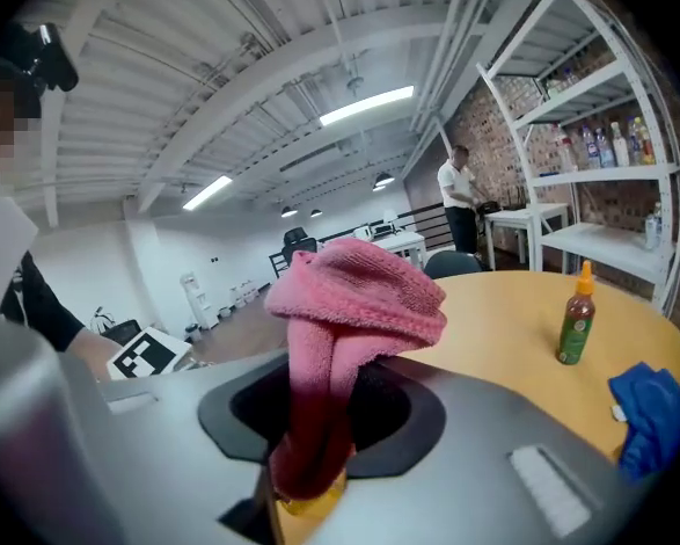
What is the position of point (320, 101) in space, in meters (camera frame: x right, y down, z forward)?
(-0.244, -2.518, 1.912)

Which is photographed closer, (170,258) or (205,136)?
(205,136)

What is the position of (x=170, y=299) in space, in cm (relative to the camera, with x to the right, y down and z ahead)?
(-321.8, 57.1, 248.6)

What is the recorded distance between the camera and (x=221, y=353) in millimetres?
2086

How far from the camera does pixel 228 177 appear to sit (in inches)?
85.49

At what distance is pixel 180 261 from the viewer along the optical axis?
2844mm

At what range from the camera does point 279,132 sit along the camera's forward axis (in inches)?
93.97

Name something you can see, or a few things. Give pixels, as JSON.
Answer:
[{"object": "pink terry cloth", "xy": [346, 319]}]

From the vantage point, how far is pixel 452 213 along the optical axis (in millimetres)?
1770

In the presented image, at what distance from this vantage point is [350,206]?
523.8 centimetres

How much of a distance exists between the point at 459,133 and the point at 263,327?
4.569m

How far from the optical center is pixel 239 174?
3.185 meters

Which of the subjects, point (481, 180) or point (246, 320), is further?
point (246, 320)

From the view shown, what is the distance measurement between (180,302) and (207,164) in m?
2.723

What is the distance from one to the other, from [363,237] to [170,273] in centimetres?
370.6

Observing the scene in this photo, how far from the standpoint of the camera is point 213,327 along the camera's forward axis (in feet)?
10.220

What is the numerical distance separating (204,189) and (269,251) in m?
3.813
